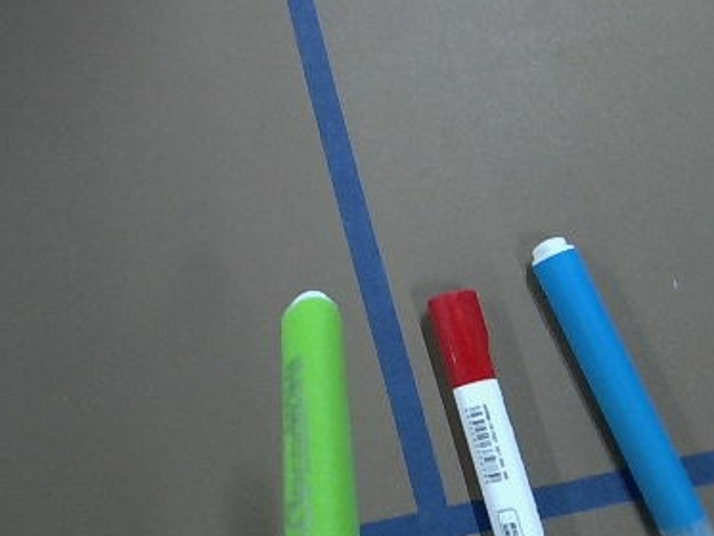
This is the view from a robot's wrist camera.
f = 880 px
Estimate depth: the surface at (56, 123). Report lengths in inches. Use a full sentence.
Seen from the camera, the surface at (56, 123) lies at a depth of 12.8 in.

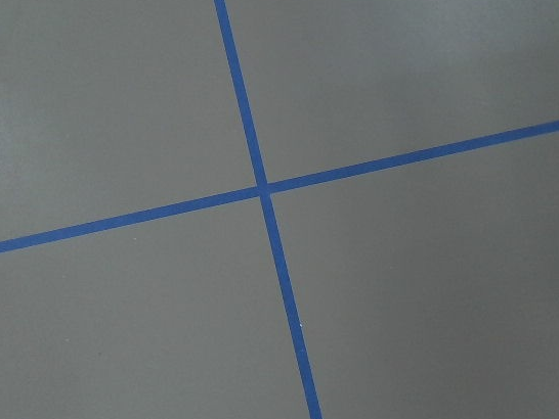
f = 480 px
Estimate depth: the surface at (237, 195). Report lengths in inches. Use a full sentence.
Seen from the camera, the surface at (237, 195) lies at a depth of 16.9 in.

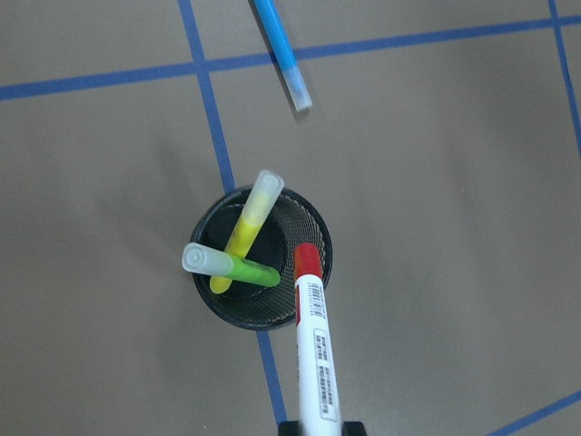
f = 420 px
Estimate depth: the surface at (434, 92). Report lengths in inches. Use a full sentence.
Seen from the camera, the surface at (434, 92) lies at a depth of 16.3 in.

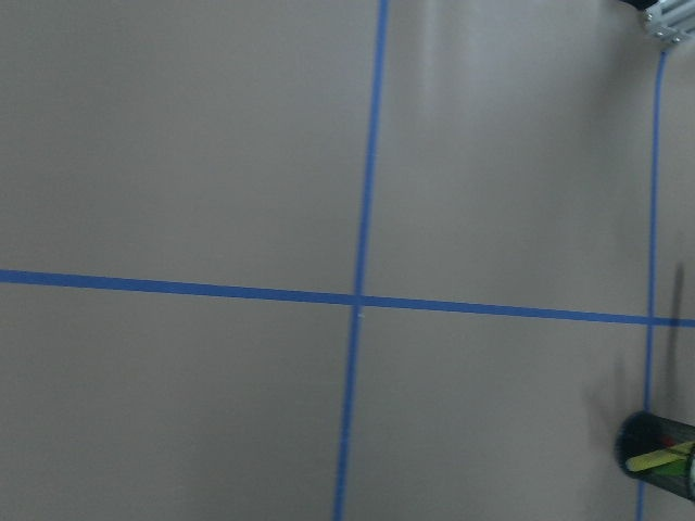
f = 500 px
Estimate depth: the surface at (179, 414). Report lengths in inches. Use a full sentence.
Seen from the camera, the surface at (179, 414) lies at a depth of 16.9 in.

